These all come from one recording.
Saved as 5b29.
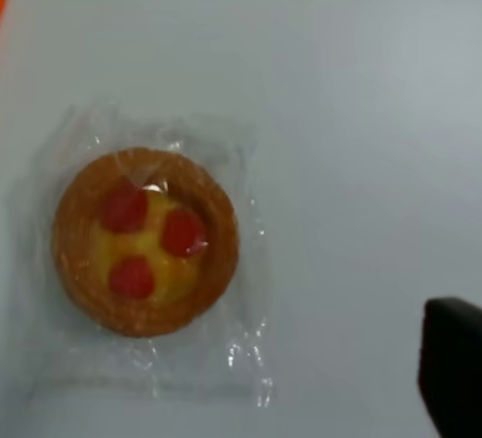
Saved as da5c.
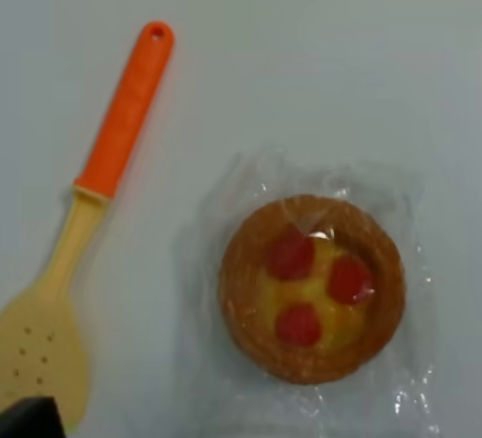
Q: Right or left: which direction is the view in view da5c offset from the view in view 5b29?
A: left
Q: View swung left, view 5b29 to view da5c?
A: yes
